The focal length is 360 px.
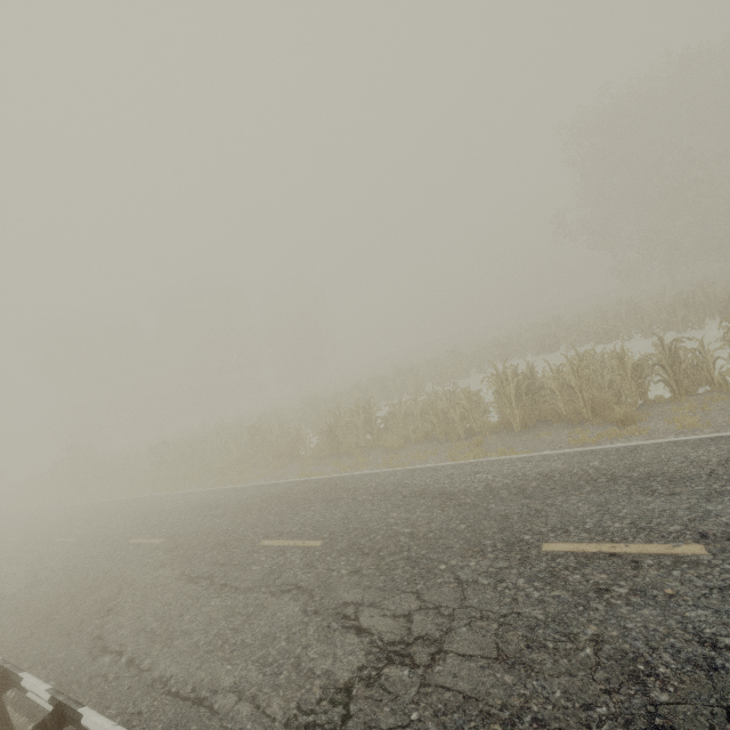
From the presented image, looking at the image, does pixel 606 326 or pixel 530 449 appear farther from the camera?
pixel 606 326

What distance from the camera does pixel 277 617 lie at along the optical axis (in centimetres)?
552

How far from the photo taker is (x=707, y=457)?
6094 mm

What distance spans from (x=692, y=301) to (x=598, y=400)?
12961 mm

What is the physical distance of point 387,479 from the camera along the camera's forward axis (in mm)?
9648

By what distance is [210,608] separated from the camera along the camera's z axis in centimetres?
632

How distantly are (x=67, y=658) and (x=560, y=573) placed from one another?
322 inches

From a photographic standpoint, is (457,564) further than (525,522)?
No

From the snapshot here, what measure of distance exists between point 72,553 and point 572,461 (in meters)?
14.9

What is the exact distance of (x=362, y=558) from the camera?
6.30 meters

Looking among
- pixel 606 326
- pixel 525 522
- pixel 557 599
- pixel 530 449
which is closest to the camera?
pixel 557 599

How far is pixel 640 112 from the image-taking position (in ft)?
92.6

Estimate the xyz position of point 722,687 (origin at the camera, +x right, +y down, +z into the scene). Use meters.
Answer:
(2.89, 2.60, 2.95)

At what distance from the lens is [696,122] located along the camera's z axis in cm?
2789

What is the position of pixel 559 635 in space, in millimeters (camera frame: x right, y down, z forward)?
(2026, 2822, 3803)

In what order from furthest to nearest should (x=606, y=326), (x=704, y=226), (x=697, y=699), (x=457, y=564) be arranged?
(x=704, y=226)
(x=606, y=326)
(x=457, y=564)
(x=697, y=699)

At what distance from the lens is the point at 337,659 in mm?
4438

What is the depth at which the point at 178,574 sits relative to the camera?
313 inches

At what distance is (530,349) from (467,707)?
81.0 feet

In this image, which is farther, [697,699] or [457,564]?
[457,564]
